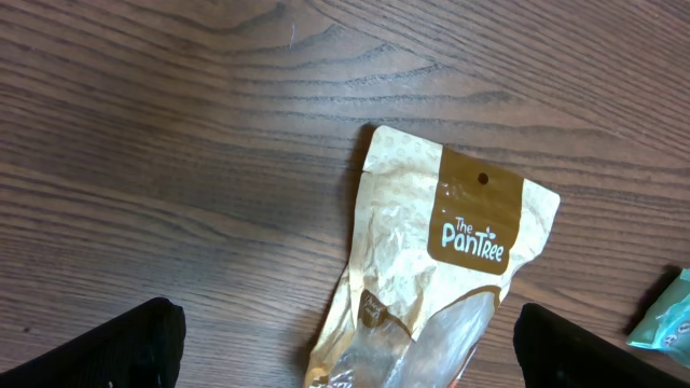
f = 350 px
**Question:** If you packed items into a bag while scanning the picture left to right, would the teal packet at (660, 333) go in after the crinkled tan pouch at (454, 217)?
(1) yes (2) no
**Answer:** (1)

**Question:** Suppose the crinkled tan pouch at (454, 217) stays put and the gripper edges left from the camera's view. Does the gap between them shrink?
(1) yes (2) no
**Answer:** (2)

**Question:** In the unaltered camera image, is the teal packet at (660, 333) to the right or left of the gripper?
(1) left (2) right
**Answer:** (2)

